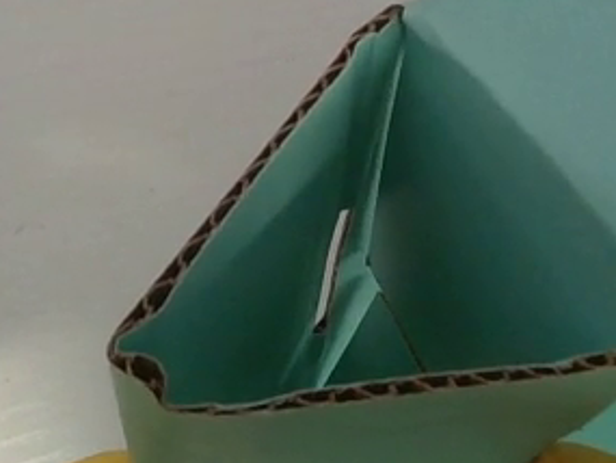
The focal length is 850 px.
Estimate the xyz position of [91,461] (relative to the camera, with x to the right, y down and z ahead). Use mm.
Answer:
(-22, 23, 88)

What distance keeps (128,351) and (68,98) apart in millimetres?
90

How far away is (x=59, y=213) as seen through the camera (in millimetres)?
153

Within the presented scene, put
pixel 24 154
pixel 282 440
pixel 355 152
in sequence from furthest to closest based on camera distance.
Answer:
pixel 24 154, pixel 355 152, pixel 282 440

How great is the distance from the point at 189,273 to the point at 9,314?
76 mm

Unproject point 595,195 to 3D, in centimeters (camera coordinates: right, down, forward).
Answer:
(2.7, -0.3, 7.9)

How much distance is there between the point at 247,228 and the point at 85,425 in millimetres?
79

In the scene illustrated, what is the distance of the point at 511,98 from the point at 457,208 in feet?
0.058

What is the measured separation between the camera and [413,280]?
0.115 m

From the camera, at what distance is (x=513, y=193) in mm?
89

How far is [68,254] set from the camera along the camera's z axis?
15.3cm

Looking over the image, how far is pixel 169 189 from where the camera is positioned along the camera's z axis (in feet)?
0.534

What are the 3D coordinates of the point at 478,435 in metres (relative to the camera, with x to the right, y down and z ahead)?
(0.016, 0.019, 0.080)

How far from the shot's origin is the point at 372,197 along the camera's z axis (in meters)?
0.112

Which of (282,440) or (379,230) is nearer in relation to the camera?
(282,440)

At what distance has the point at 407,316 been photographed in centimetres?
12.1

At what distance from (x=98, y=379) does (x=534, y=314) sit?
3.50 inches

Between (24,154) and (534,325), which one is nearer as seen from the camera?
(534,325)

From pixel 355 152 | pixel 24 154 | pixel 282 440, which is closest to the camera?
pixel 282 440

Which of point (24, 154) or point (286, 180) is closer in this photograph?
point (286, 180)

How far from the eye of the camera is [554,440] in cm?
8.4

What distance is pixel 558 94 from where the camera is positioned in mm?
85

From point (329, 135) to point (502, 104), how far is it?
0.021 meters
